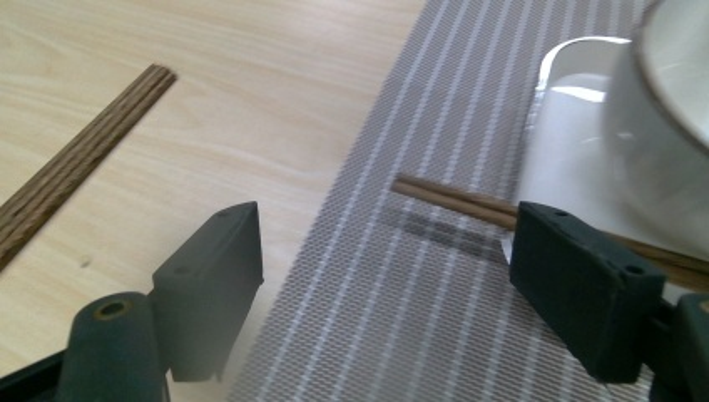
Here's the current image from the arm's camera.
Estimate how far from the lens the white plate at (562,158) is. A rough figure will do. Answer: Approximately 0.17m
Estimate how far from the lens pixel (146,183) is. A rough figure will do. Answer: Approximately 0.19m
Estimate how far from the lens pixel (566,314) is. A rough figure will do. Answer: Approximately 0.08m
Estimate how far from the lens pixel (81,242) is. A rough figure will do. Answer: Approximately 0.17m
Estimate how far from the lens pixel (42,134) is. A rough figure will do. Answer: Approximately 0.21m
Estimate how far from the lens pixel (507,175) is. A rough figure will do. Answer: Approximately 0.17m
